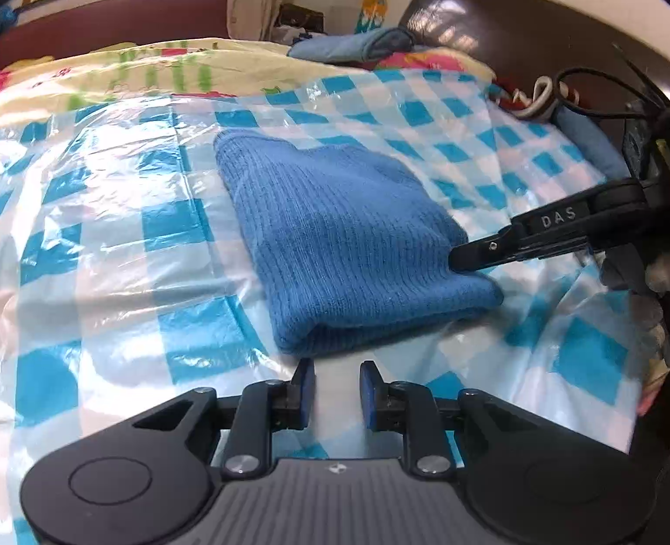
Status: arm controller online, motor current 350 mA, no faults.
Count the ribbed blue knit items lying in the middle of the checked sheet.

There is one ribbed blue knit item in the middle of the sheet.

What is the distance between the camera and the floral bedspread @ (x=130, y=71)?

44.3 centimetres

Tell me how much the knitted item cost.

Can't tell from the photo.

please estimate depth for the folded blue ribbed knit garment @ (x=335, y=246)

17.8 centimetres

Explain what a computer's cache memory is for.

Cache memory keeps frequently used data close to the processor so it can be accessed faster.

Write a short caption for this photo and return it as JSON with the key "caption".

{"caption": "A folded blue knit garment on a checked plastic sheet, with black grippers nearby"}

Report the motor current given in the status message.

350 mA

